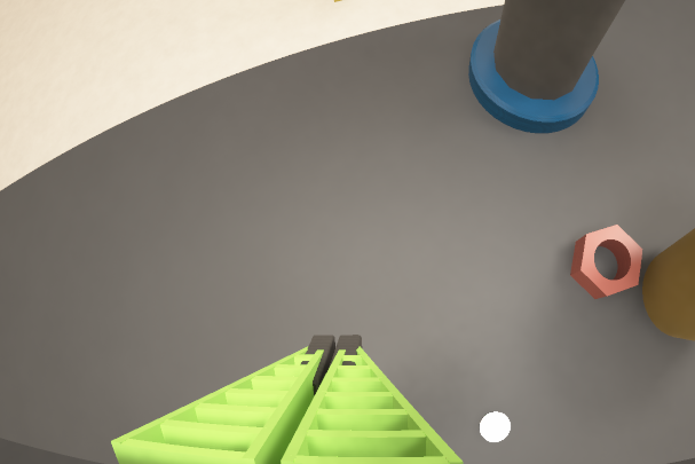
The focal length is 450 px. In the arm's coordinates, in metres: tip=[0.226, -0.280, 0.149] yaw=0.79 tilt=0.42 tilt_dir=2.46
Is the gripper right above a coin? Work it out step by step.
Coin: at (495, 426)
Going straight down, the gripper lands at: (390, 352)
Offset right in the picture ≈ 0.063 m
Offset up in the picture ≈ -0.046 m
Picture right, in the arm's axes = (cos(yaw), sin(yaw)) = (cos(0.79), sin(0.79)) = (0.704, 0.710)
Picture up, in the arm's axes = (-sin(yaw), cos(yaw)) = (-0.710, 0.704)
Move = offset right · picture right + offset up · picture up = 0.063 · (0.704, 0.710) + (-0.046) · (-0.710, 0.704) = (0.077, 0.012) m
Goal = tip + move = (0.226, -0.280) + (0.077, 0.012) = (0.303, -0.268) m
Distance to move = √(0.077² + 0.012²) = 0.078 m
Lined up (within 0.02 m)? 0.078 ≥ 0.02, so no
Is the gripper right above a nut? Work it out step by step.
Nut: at (622, 254)
Going straight down, the gripper lands at: (390, 352)
Offset right in the picture ≈ 0.145 m
Offset up in the picture ≈ 0.054 m
Picture right, in the arm's axes = (cos(yaw), sin(yaw)) = (cos(0.79), sin(0.79)) = (0.704, 0.710)
Picture up, in the arm's axes = (-sin(yaw), cos(yaw)) = (-0.710, 0.704)
Move = offset right · picture right + offset up · picture up = 0.145 · (0.704, 0.710) + 0.054 · (-0.710, 0.704) = (0.064, 0.141) m
Goal = tip + move = (0.226, -0.280) + (0.064, 0.141) = (0.290, -0.139) m
Distance to move = √(0.064² + 0.141²) = 0.155 m
Lined up (within 0.02 m)? 0.155 ≥ 0.02, so no
